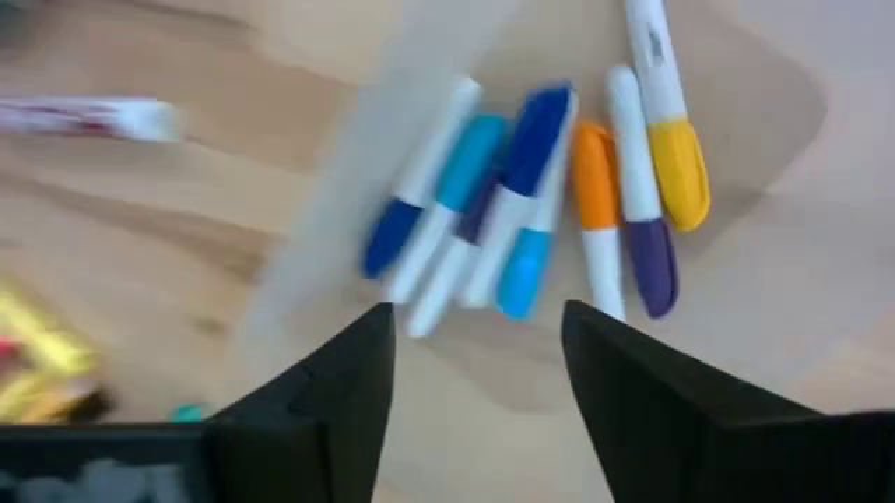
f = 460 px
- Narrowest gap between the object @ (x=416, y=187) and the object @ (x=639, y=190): 4 cm
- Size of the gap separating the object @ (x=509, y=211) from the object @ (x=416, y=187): 2 cm
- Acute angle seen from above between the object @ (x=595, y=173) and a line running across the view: 79°
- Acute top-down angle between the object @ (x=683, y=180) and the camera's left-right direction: 71°
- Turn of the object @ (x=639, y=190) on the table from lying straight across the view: 78°
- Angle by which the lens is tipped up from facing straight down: 22°
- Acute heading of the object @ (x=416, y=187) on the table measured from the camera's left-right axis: 64°
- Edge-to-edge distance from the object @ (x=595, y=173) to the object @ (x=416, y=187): 4 cm
